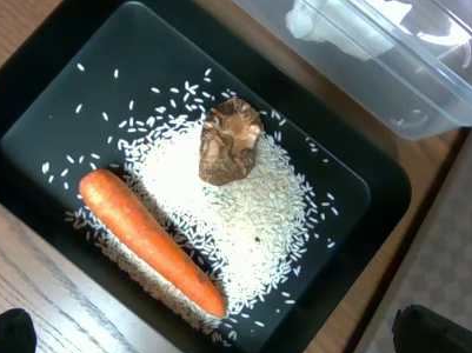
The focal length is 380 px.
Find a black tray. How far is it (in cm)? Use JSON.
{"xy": [127, 26], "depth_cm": 29.6}
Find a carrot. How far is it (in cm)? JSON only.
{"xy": [112, 201], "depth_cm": 25.3}
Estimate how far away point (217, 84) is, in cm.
29.5
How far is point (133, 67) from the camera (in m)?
0.293
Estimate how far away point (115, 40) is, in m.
0.294
